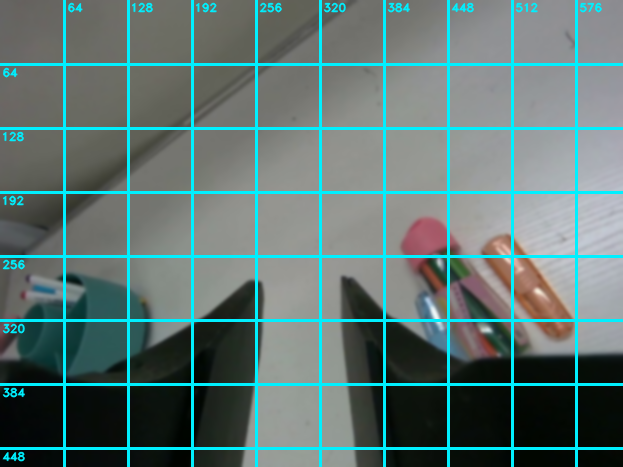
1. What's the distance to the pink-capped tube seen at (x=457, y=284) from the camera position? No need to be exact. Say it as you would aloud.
Two hundred ninety-four millimetres.
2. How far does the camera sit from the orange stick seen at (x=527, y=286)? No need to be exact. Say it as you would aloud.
Two hundred ninety-four millimetres.
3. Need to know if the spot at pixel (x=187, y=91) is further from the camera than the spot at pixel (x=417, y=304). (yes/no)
Yes.
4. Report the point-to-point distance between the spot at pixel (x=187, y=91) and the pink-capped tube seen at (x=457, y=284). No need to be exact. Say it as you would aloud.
Five hundred twenty-five millimetres.
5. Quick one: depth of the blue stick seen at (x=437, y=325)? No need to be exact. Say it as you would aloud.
Three hundred nineteen millimetres.
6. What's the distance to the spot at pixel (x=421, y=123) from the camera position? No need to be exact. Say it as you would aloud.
Four hundred three millimetres.
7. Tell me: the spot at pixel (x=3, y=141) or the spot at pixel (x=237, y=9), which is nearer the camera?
The spot at pixel (x=237, y=9).
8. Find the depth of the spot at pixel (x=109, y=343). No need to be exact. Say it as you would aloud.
Four hundred sixty-nine millimetres.
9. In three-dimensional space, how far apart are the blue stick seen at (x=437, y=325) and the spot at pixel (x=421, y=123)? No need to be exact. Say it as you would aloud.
Two hundred one millimetres.
